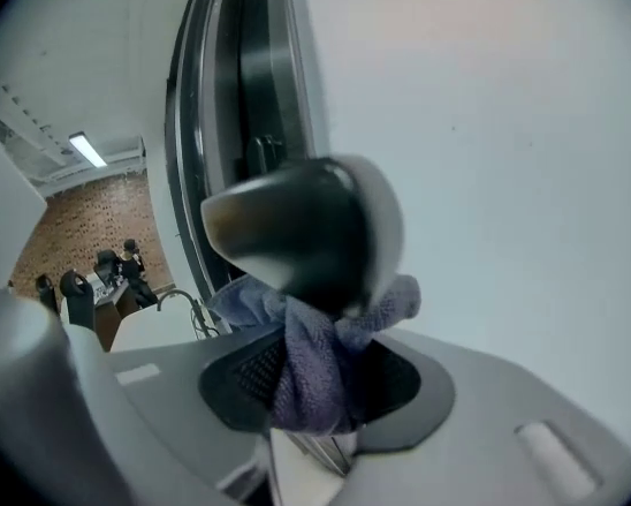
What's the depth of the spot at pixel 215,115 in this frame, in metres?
0.110 metres, roughly.
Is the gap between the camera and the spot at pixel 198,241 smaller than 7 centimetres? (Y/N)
N
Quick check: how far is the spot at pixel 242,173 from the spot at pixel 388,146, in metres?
Best guess: 0.117 metres.
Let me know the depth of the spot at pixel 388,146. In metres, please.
It's about 0.070 metres away.
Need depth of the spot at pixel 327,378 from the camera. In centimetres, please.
The depth is 7.8 centimetres.
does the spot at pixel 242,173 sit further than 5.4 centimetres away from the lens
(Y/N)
Y
